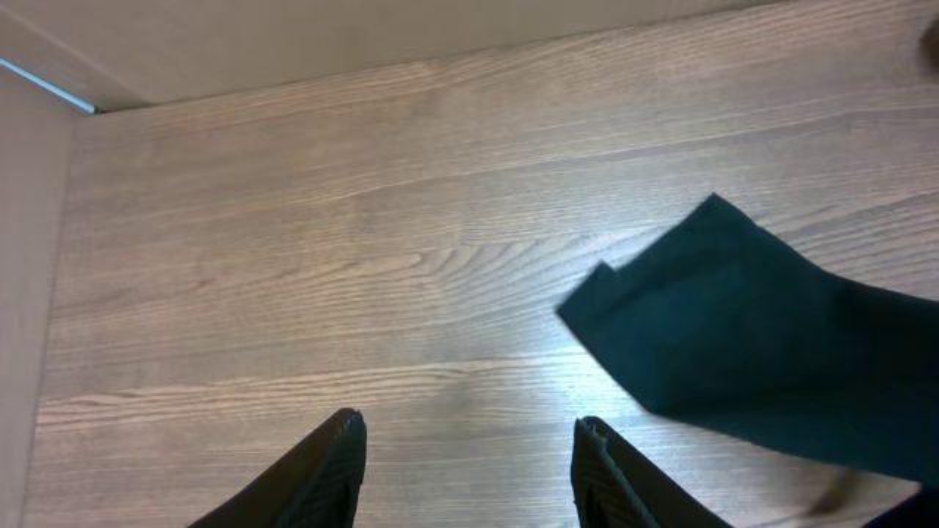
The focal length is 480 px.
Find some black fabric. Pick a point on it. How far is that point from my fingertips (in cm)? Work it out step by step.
Where the fingertips would meet: at (466, 434), depth: about 9.5 cm
Black fabric: at (773, 352), depth: about 46.7 cm
Forward = object depth - fingertip depth = 46.7 - 9.5 = 37.2 cm
Right of the fingertips: about 30.0 cm
Down from the fingertips: about 5.3 cm
Distance = sqrt(forward^2 + right^2 + down^2) = sqrt(37.2^2 + 30.0^2 + 5.3^2) = 48.1 cm
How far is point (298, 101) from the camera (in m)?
0.613
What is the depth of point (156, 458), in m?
0.525
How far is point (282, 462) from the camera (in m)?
0.070
